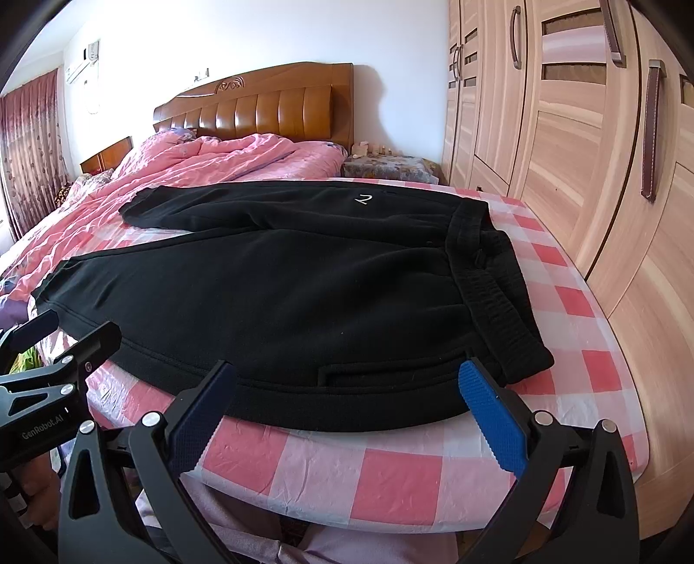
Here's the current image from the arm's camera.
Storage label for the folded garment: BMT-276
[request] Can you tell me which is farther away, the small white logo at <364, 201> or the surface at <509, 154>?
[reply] the surface at <509, 154>
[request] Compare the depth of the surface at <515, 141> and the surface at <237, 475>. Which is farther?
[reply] the surface at <515, 141>
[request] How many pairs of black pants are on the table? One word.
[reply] One
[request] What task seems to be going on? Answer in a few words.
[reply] Folding black pants
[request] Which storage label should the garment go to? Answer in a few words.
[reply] BMT-276
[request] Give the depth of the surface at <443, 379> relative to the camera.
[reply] about 7.7 inches
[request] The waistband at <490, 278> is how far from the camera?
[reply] about 10.5 inches
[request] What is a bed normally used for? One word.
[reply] Sleeping
